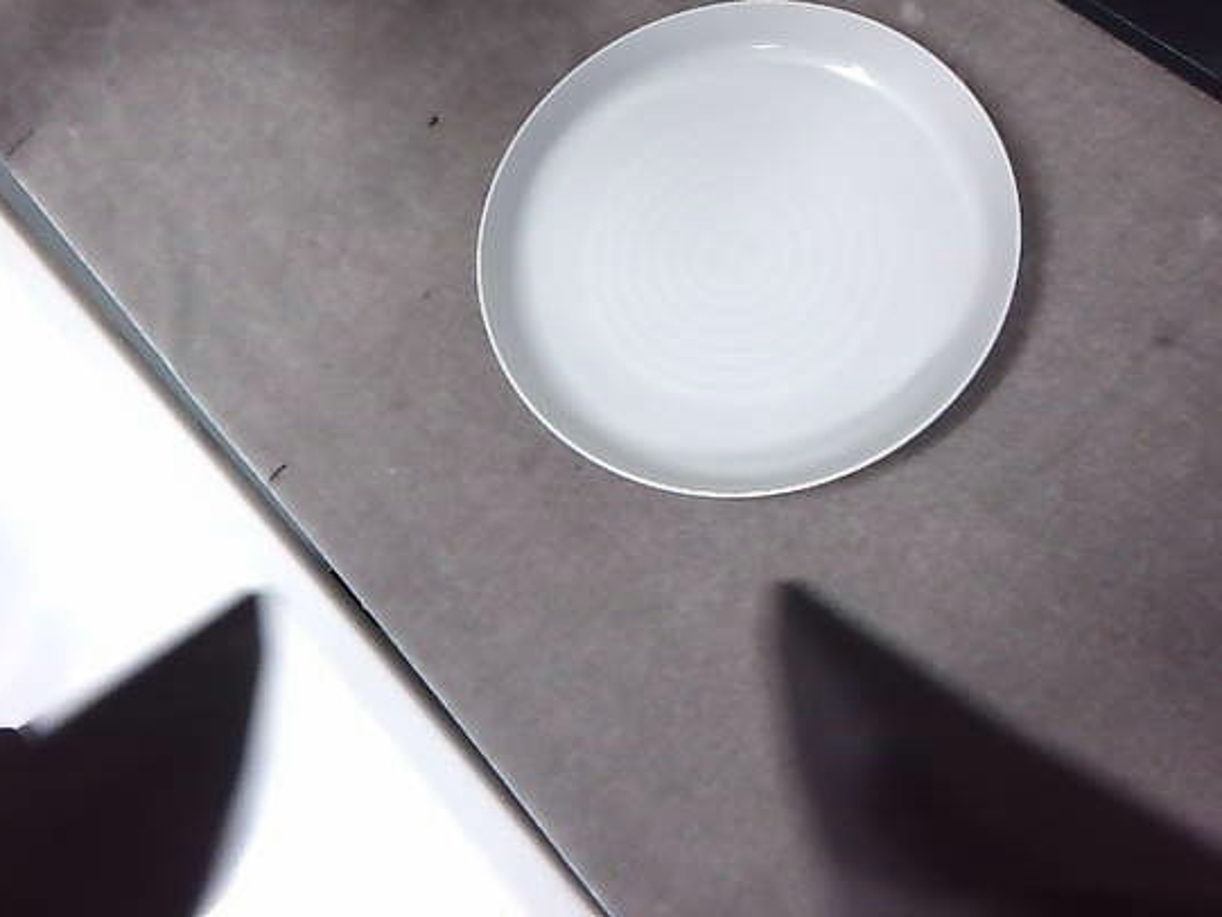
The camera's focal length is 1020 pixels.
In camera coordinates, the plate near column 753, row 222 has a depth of 37 centimetres.
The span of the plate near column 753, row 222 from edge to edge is 19 centimetres.
